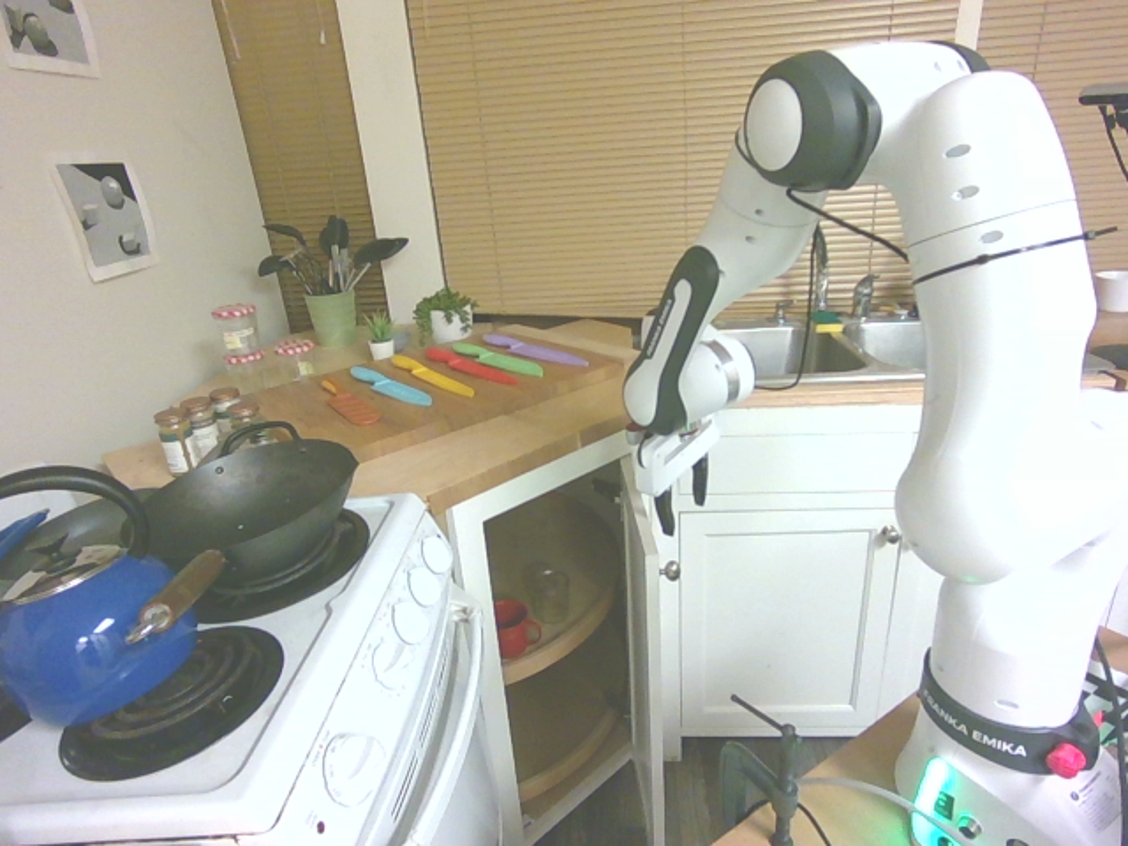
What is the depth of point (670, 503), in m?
1.054
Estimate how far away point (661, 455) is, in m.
0.995
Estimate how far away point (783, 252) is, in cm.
72.2
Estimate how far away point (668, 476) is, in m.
1.020
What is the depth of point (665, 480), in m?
1.015
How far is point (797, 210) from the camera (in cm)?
68.7
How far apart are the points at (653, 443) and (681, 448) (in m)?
0.067
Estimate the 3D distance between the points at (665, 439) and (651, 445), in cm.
2.5
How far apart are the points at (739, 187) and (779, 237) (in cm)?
6.5
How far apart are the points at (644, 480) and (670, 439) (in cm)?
7.0
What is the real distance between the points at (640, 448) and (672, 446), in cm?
6.4
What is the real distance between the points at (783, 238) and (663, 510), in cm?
48.2
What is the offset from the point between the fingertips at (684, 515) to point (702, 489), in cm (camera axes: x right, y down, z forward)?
2.9, -4.2, 0.5
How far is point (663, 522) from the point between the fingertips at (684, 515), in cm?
5.4
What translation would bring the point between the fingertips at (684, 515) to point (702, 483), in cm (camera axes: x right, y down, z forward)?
2.8, -5.1, 0.1
